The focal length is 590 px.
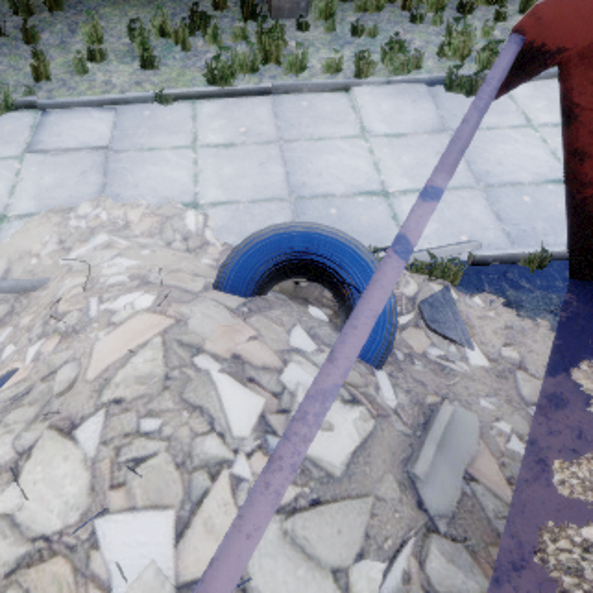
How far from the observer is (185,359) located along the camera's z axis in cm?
370

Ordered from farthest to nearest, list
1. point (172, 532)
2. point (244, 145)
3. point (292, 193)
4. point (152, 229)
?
point (244, 145), point (292, 193), point (152, 229), point (172, 532)

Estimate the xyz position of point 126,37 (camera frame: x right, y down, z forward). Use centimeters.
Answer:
(-258, -391, 822)

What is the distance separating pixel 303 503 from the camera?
3550 mm

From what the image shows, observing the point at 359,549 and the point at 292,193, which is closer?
the point at 359,549

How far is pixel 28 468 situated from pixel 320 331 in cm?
212

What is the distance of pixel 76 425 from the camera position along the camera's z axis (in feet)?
11.2

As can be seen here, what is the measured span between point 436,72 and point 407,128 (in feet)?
4.66

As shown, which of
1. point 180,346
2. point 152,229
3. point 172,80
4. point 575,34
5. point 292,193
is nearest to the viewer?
point 575,34

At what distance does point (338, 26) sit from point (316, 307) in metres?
5.52

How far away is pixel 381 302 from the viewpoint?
1730 millimetres

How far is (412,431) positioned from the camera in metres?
4.17

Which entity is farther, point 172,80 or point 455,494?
point 172,80

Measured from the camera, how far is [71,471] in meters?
3.29

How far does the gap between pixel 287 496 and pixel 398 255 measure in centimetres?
210

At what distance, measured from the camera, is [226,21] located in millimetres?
8631

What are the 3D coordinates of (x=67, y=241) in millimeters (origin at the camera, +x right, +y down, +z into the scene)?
(-2242, -547, 5533)

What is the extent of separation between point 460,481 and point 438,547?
46 centimetres

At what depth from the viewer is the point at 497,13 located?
28.5 feet

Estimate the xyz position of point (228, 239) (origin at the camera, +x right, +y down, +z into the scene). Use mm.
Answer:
(-689, -582, 5734)

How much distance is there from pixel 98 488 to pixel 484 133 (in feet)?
18.8

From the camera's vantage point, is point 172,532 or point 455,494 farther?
point 455,494

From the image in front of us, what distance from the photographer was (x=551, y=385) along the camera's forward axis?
325 cm
